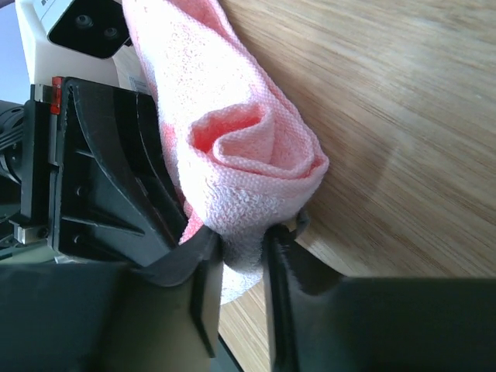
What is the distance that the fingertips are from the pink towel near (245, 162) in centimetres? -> 5.1 cm.
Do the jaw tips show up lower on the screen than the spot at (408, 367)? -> No.
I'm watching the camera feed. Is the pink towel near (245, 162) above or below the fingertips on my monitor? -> Above.
